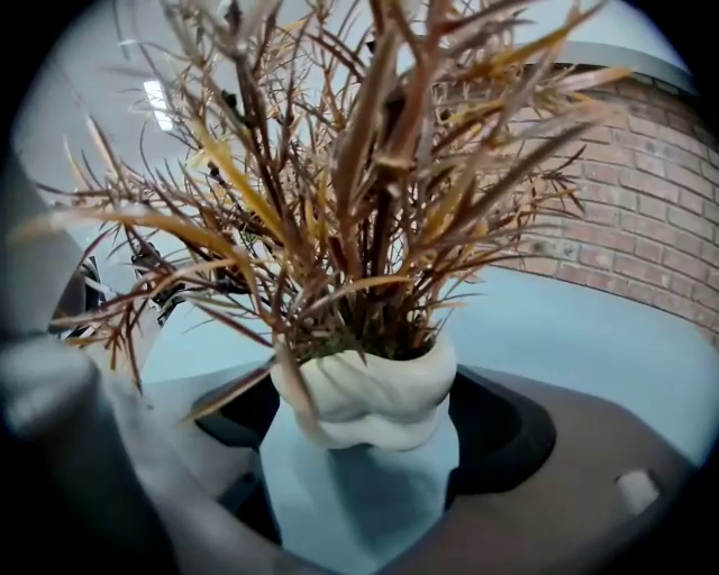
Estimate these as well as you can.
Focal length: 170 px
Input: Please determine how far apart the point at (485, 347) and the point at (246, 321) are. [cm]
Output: ~33.5 cm.
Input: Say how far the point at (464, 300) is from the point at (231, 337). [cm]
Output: ~36.9 cm.
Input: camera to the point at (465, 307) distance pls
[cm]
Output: ~24.3 cm.
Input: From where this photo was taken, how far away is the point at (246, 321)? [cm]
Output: ~24.1 cm.
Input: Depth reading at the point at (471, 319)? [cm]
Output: ~21.0 cm.
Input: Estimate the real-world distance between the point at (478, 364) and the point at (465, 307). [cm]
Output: ~12.4 cm.
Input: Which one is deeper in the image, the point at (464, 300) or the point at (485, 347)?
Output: The point at (464, 300).
